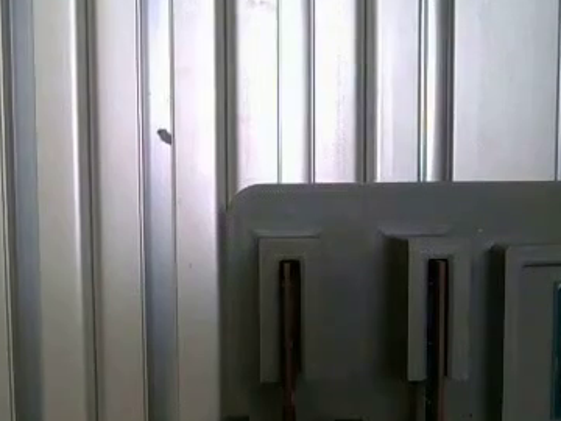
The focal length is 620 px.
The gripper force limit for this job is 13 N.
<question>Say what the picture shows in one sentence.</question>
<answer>A dark grey panel with raised, slotted frames lies against a silvery surface lined with vertical ridges and grooves.</answer>
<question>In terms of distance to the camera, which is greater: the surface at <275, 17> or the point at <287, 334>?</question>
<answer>the surface at <275, 17></answer>
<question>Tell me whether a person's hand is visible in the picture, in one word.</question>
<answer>No</answer>
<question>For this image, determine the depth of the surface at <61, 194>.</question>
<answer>176mm</answer>
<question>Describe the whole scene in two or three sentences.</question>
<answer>A pale silver surface with vertical ridges and dark grooves fills the background, with a small dark mark on its left side. A dark grey panel with a rounded corner covers the lower right. It has two raised frames with narrow slots, and another frame with a bit of teal inside is cut off at the right edge.</answer>
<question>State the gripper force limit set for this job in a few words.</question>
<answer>13 N</answer>
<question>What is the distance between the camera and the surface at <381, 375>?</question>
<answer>168mm</answer>
